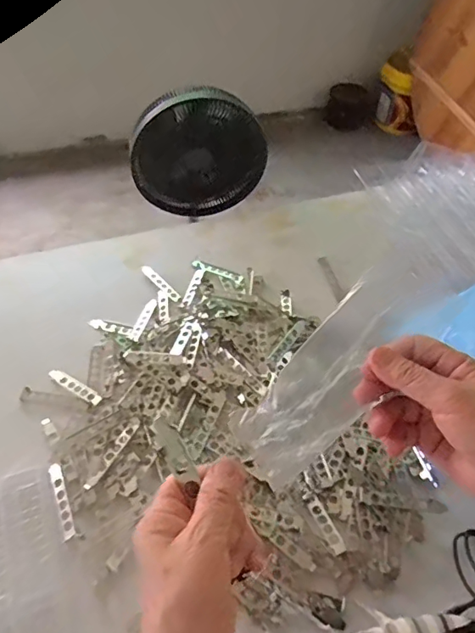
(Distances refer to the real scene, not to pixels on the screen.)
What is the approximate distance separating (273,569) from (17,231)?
179.0cm

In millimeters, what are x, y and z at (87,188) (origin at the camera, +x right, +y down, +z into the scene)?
(-655, -558, 2164)

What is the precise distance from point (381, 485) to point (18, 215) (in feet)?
6.015

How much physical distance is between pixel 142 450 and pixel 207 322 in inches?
9.74

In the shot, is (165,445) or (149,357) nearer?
(165,445)

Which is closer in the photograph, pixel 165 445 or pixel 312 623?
pixel 312 623

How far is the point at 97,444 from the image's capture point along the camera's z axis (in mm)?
736

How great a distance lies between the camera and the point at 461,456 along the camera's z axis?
337mm

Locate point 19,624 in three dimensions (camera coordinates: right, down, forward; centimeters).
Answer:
(-25.8, 36.5, 58.7)

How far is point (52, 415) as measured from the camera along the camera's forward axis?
0.770 meters

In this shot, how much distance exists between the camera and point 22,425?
76.1cm

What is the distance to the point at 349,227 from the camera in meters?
1.010

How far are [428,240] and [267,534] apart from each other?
0.584m

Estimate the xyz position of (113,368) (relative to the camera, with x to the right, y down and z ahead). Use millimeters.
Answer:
(-206, 87, 822)

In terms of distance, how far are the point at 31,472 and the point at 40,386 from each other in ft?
0.485

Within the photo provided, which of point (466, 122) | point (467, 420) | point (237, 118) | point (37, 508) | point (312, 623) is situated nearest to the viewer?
point (467, 420)

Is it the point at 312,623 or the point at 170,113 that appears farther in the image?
the point at 170,113

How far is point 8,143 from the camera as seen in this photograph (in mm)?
2437

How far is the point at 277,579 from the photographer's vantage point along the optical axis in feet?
2.044

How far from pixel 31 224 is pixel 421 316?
5.605ft

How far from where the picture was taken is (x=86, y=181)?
222.4 cm

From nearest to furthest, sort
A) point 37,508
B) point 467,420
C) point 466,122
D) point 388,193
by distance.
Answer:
point 467,420, point 37,508, point 388,193, point 466,122

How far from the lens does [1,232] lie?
6.531 feet
